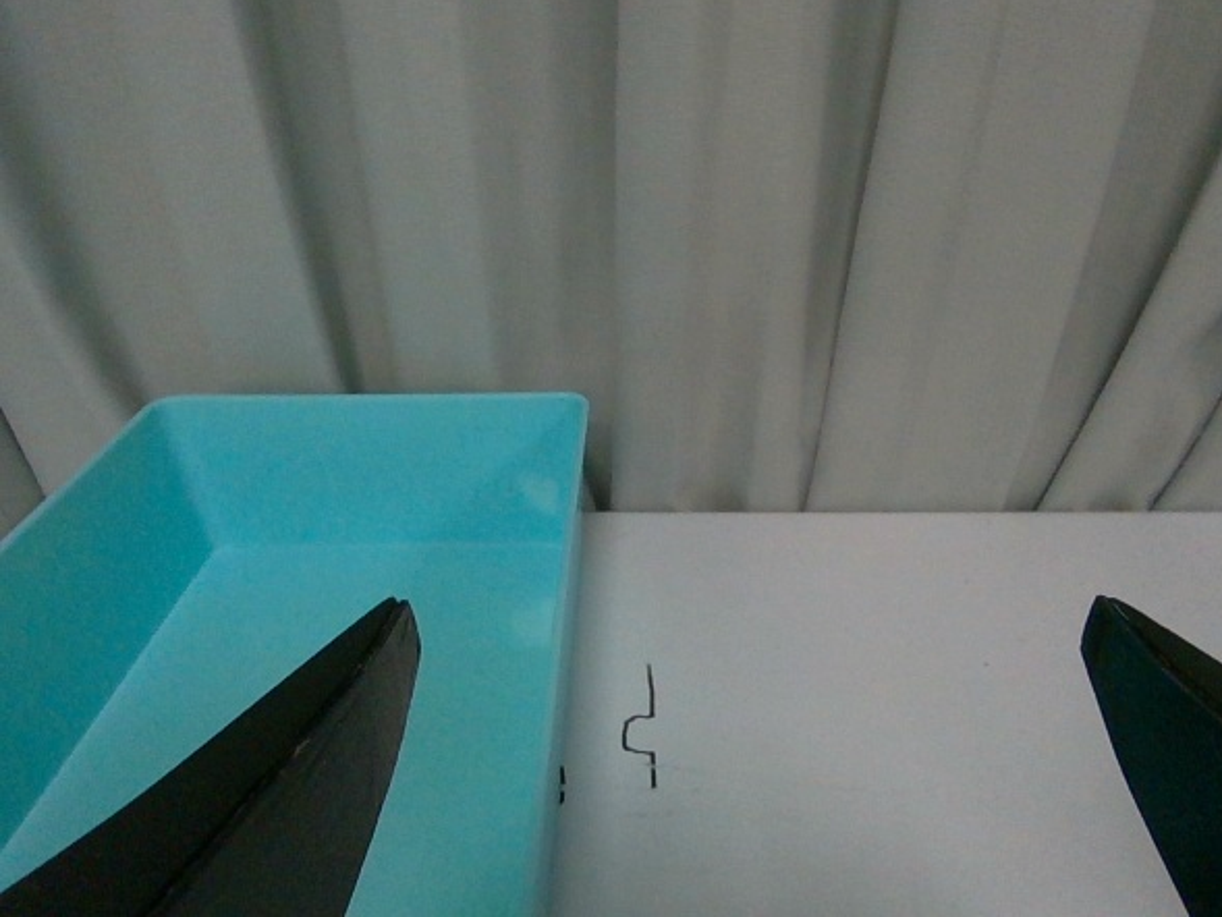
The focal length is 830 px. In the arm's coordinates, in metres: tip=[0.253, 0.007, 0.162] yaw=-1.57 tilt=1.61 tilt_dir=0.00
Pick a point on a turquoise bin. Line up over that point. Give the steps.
Turquoise bin: at (314, 523)
Where the gripper would land: below the image
Offset right in the image ≈ -0.212 m
Offset up in the image ≈ 0.330 m
Image right, in the arm's axes = (cos(yaw), sin(yaw)) = (cos(-1.57), sin(-1.57)) = (0.001, -1.000)
Image up, in the arm's axes = (-sin(yaw), cos(yaw)) = (1.000, 0.001)
Move = offset right × image right + offset up × image up = -0.212 × (0.001, -1.000) + 0.330 × (1.000, 0.001) = (0.330, 0.212) m
New position = tip + move = (0.253, 0.007) + (0.330, 0.212) = (0.583, 0.219) m
Length of the move = √(0.330² + 0.212²) = 0.392 m
Lined up already (within 0.02 m)? 0.392 ≥ 0.02, so no
